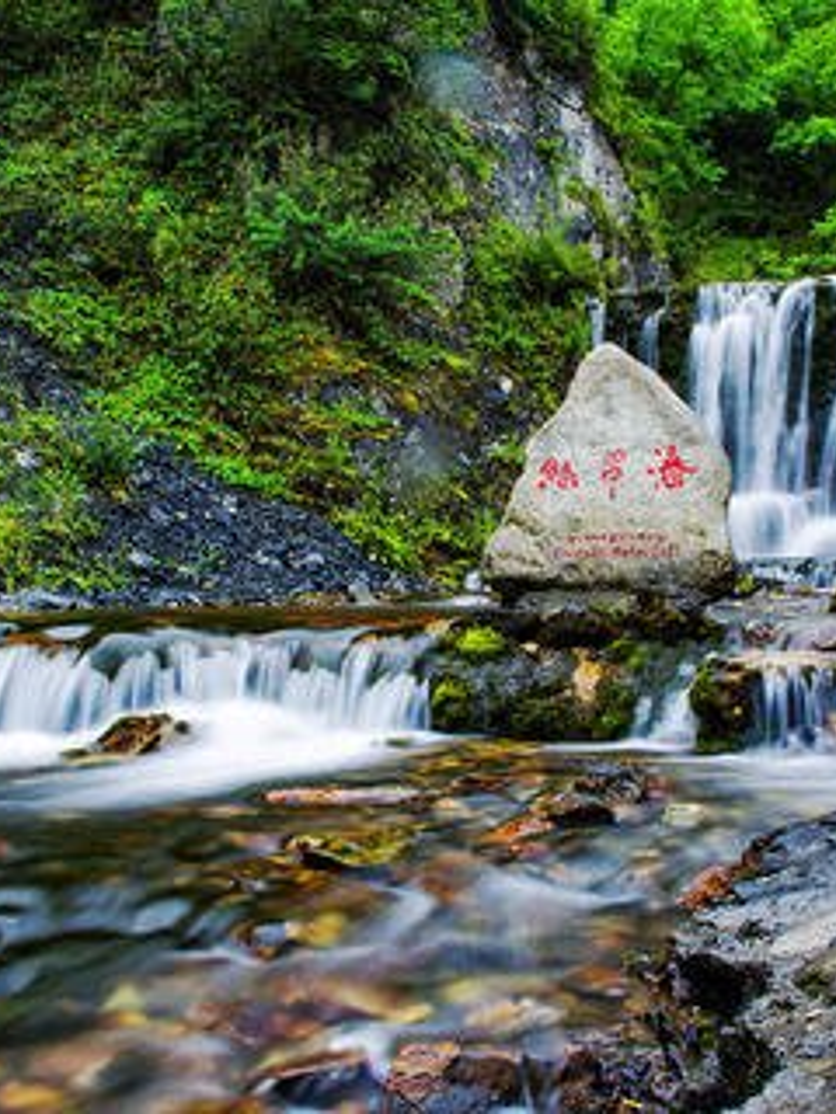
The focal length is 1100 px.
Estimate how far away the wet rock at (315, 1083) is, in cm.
243.3
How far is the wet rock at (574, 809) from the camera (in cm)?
420.1
